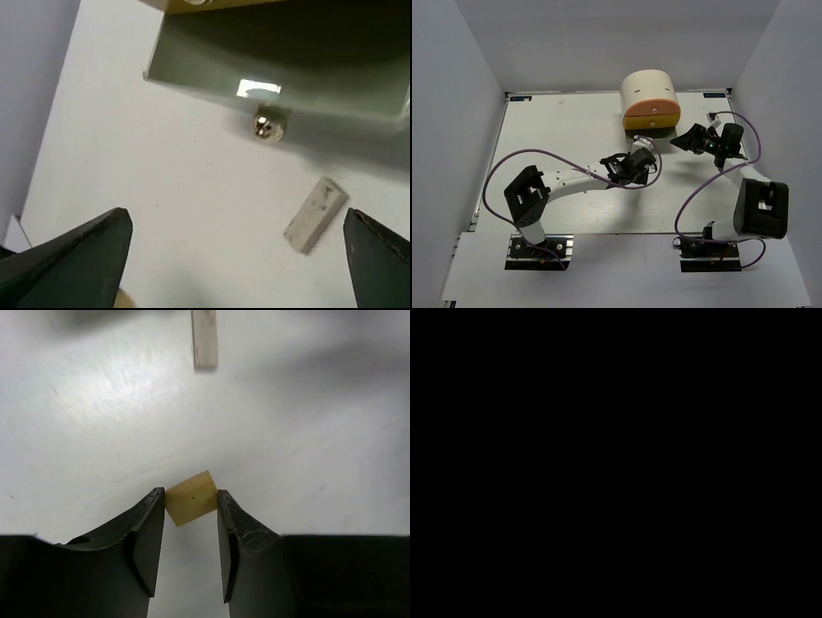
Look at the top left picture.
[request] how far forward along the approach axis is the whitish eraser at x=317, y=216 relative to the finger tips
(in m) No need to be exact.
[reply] about 0.07 m
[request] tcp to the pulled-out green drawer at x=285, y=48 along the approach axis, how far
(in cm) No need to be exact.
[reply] about 11 cm
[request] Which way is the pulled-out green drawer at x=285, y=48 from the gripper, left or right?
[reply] right
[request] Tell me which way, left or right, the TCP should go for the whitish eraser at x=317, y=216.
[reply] right
